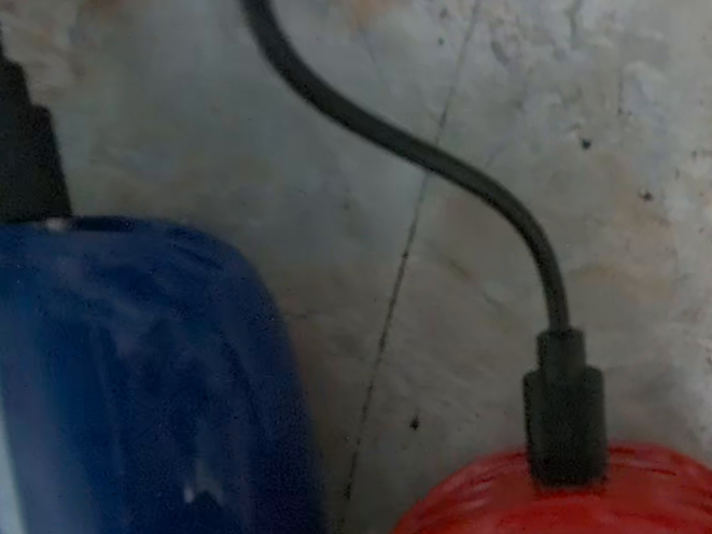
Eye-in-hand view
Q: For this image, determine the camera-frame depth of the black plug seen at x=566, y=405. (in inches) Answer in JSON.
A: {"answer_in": 3.3}
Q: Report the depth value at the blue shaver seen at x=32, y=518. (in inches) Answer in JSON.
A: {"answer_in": 3.6}
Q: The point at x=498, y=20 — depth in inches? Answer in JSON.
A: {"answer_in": 3.8}
